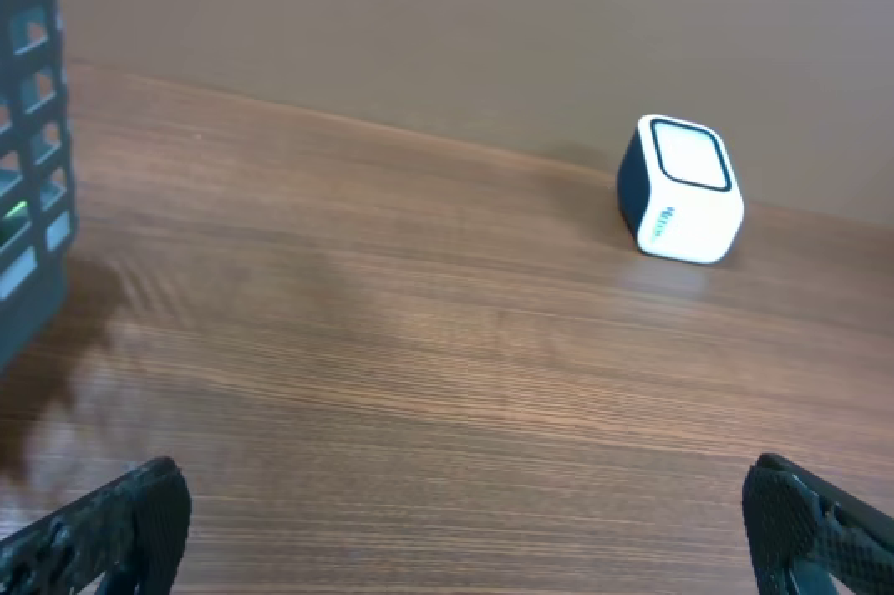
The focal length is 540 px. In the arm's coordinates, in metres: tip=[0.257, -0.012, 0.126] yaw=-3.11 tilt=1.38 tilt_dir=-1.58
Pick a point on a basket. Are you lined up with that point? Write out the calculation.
Basket: at (5, 218)
Spot straight below the gripper: below the image
Offset right in the image ≈ -0.183 m
Offset up in the image ≈ 0.141 m
Image right, in the arm's axes = (cos(yaw), sin(yaw)) = (cos(-3.11), sin(-3.11)) = (-1.000, -0.032)
Image up, in the arm's axes = (-sin(yaw), cos(yaw)) = (0.032, -1.000)
Move = offset right × image right + offset up × image up = -0.183 × (-1.000, -0.032) + 0.141 × (0.032, -1.000) = (0.188, -0.135) m
Target = tip + move = (0.257, -0.012) + (0.188, -0.135) = (0.445, -0.147) m
Length of the move = √(0.188² + (-0.135)²) = 0.231 m
Lined up (within 0.02 m)? 0.231 ≥ 0.02, so no
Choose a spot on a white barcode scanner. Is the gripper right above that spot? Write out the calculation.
White barcode scanner: at (677, 188)
Spot straight below the gripper: below the image
Offset right in the image ≈ 0.198 m
Offset up in the image ≈ 0.367 m
Image right, in the arm's axes = (cos(yaw), sin(yaw)) = (cos(-3.11), sin(-3.11)) = (-1.000, -0.032)
Image up, in the arm's axes = (-sin(yaw), cos(yaw)) = (0.032, -1.000)
Move = offset right × image right + offset up × image up = 0.198 × (-1.000, -0.032) + 0.367 × (0.032, -1.000) = (-0.186, -0.373) m
Target = tip + move = (0.257, -0.012) + (-0.186, -0.373) = (0.071, -0.385) m
Length of the move = √((-0.186)² + (-0.373)²) = 0.417 m
Lined up (within 0.02 m)? 0.417 ≥ 0.02, so no
